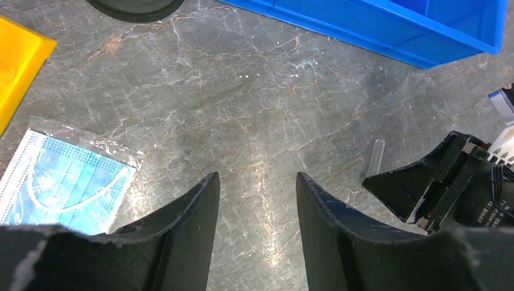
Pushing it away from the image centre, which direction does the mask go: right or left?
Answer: Left
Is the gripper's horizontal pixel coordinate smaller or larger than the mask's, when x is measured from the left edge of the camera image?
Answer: Larger
